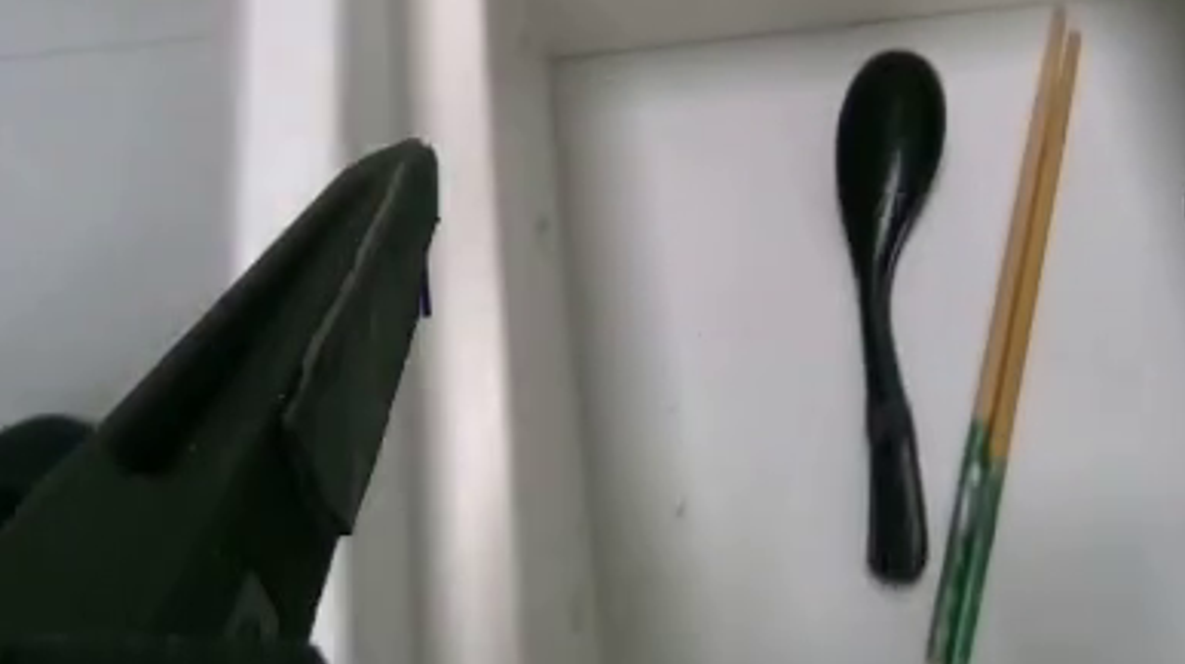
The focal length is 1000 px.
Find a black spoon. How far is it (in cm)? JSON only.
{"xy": [886, 267], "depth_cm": 33.1}
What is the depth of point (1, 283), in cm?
74.0
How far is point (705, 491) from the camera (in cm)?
30.9
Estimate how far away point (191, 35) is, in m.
0.81
